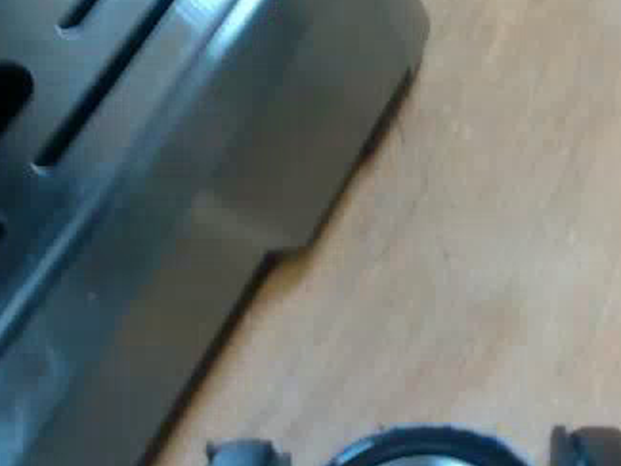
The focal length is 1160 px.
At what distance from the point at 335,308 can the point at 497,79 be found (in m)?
0.078

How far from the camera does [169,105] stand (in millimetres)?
227

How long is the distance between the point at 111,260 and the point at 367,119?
8.0 centimetres

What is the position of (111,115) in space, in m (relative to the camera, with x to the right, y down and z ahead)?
(-0.038, -0.023, 0.229)

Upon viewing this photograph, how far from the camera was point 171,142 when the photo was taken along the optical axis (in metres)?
0.223

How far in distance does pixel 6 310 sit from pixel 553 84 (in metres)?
0.151

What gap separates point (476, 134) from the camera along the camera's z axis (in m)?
0.285

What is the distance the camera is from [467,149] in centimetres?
28.3

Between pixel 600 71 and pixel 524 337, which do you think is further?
pixel 600 71

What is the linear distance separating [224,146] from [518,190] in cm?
8.0

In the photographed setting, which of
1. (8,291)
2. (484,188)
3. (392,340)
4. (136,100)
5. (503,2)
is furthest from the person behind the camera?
(503,2)

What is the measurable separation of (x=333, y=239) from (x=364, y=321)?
0.081 ft

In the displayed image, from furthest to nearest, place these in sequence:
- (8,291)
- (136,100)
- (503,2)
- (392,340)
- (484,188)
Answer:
(503,2) → (484,188) → (392,340) → (136,100) → (8,291)

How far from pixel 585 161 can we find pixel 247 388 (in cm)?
9.7

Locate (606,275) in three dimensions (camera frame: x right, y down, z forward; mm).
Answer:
(66, 10, 255)

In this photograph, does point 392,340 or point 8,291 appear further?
point 392,340

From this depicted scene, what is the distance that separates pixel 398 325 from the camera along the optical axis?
0.842ft

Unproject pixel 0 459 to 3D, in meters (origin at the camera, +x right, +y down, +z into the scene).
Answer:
(-0.051, 0.038, 0.195)

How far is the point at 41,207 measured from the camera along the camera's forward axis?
218 millimetres

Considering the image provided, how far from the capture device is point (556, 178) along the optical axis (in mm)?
273

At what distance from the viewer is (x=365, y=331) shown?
0.844 ft

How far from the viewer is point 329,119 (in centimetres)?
25.4

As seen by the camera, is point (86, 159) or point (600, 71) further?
point (600, 71)
